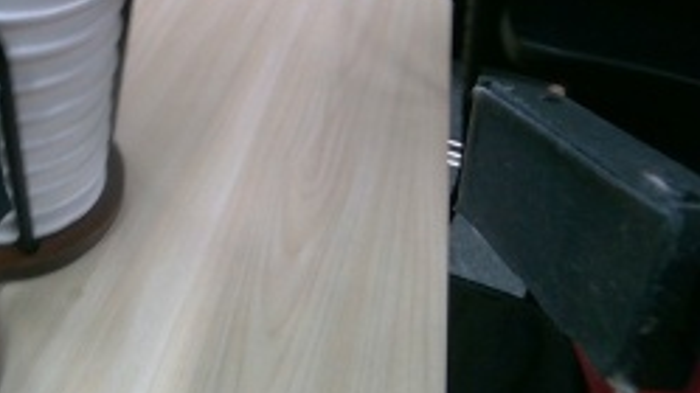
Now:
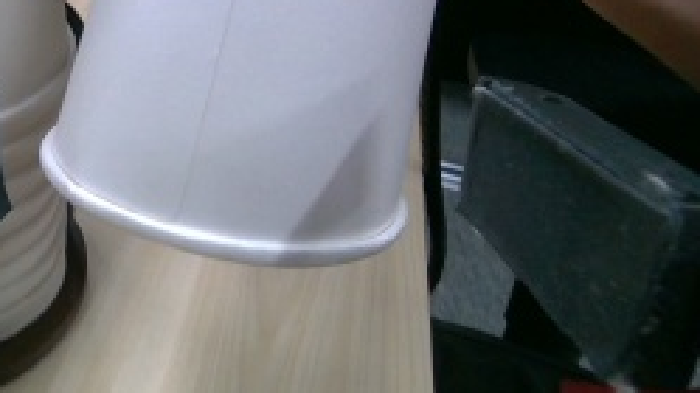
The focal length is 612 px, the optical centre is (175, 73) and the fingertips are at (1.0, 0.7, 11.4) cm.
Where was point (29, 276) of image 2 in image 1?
[76, 172]
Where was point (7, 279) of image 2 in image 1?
[56, 171]
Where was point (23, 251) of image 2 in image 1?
[71, 147]
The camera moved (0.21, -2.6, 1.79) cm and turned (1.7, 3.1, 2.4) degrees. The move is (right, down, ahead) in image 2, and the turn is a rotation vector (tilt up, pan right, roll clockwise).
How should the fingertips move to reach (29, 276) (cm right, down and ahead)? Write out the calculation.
In image 1: (76, 172)
Lens distortion: small
Corrected for the turn = (76, 172) rotated by (-1.7, -3.1, -2.4) degrees = (46, 197)
Disparity in y = 197 - 276 = -79 px
Pixels from centre = 197 - 73 = 124 px
Depth = (focal length × move down - pixels from centre × move ahead) / disparity = (612 × (-2.6) - 124 × 1.79) / (-79) = (-1591.2 - 221.96) / (-79) = -1813.16 / (-79) = 23.0 cm
Right of the camera = (x - centre x) × depth / focal length = (29 - 175) × 23.0 / 612 = -5.5 cm
Down from the camera = (y - centre y) × depth / focal length = (276 - 73) × 23.0 / 612 = 7.6 cm
Offset = (right, down, depth) - fingertips = (-5.5, 7.6, 23.0) - (1.0, 0.7, 11.4) = (-6.5, 6.9, 11.6) cm
Would closing now pinch that exact spot? no
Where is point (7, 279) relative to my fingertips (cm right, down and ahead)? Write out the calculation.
In image 1: (56, 171)
Lens distortion: small
Corrected for the turn = (56, 171) rotated by (-1.7, -3.1, -2.4) degrees = (25, 197)
Disparity in y = 197 - 279 = -82 px
Pixels from centre = 197 - 73 = 124 px
Depth = (focal length × move down - pixels from centre × move ahead) / disparity = (612 × (-2.6) - 124 × 1.79) / (-82) = (-1591.2 - 221.96) / (-82) = -1813.16 / (-82) = 22.1 cm
Right of the camera = (x - centre x) × depth / focal length = (7 - 175) × 22.1 / 612 = -6.1 cm
Down from the camera = (y - centre y) × depth / focal length = (279 - 73) × 22.1 / 612 = 7.4 cm
Offset = (right, down, depth) - fingertips = (-6.1, 7.4, 22.1) - (1.0, 0.7, 11.4) = (-7.1, 6.7, 10.7) cm
Would closing now pinch that exact spot? no
